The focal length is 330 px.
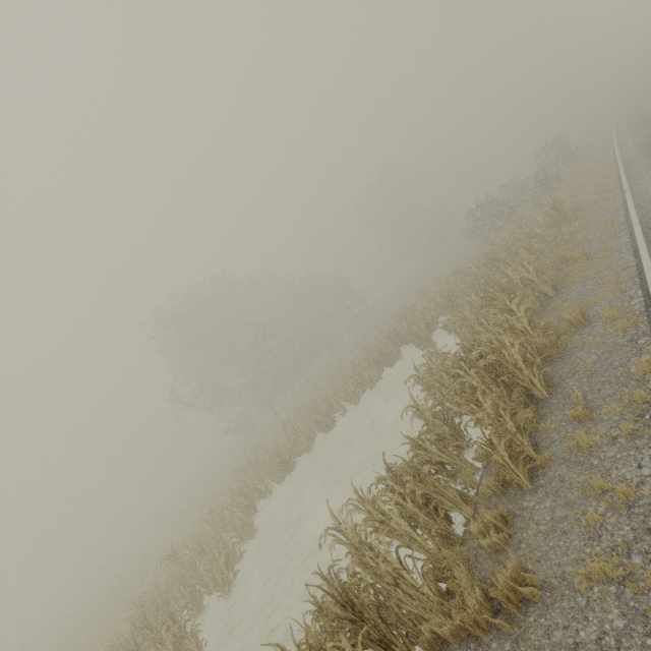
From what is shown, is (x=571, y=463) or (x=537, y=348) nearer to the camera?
(x=571, y=463)

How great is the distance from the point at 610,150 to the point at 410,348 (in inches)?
856

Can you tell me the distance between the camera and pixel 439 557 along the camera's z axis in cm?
521

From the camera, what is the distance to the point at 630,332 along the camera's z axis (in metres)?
6.88

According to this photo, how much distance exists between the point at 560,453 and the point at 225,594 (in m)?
11.5

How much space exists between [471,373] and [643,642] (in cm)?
476

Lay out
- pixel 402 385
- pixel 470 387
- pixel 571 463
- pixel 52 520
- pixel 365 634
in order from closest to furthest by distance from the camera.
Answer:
pixel 365 634
pixel 571 463
pixel 470 387
pixel 402 385
pixel 52 520

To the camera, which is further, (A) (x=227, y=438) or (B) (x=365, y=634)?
(A) (x=227, y=438)

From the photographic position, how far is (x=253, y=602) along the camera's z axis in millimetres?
10477

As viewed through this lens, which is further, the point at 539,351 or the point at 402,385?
the point at 402,385

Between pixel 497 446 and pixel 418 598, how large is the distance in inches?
106

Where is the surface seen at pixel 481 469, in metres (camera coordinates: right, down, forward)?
(3.44, 3.17, 7.16)

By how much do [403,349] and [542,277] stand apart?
11.7 meters

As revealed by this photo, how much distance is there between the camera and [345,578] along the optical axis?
838 cm

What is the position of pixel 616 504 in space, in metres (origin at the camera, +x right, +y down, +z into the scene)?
(3.91, 2.39, 4.36)

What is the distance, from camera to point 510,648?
3926 millimetres

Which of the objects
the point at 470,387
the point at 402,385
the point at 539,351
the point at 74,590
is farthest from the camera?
the point at 74,590

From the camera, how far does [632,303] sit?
7.58 m

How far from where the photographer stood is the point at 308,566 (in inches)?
396
